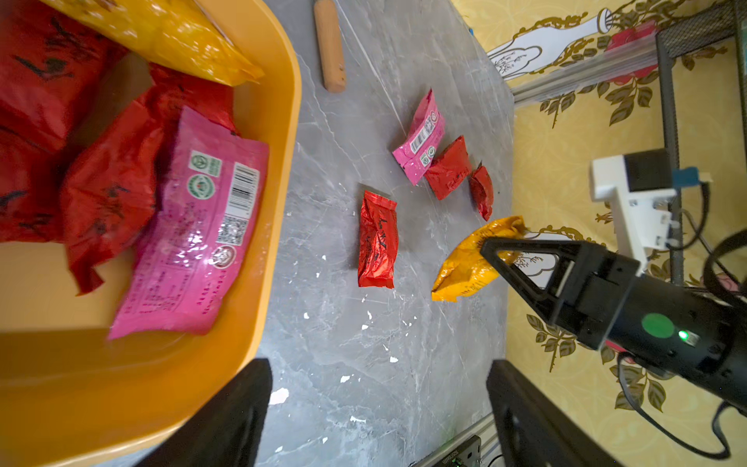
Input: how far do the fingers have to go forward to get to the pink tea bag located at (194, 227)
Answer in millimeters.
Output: Approx. 73 mm.
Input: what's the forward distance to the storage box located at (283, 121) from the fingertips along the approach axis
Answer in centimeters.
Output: 13.5 cm from the fingertips.
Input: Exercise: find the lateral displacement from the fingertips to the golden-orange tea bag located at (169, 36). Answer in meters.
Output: 0.110 m left, more or less.
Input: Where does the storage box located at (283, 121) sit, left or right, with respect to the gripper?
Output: Left, judging by the image.
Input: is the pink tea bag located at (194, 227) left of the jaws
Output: yes
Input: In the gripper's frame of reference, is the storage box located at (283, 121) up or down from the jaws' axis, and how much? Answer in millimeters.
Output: Move 67 mm up.
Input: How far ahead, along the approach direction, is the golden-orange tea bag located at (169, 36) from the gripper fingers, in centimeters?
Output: 10.6 cm along the approach axis.
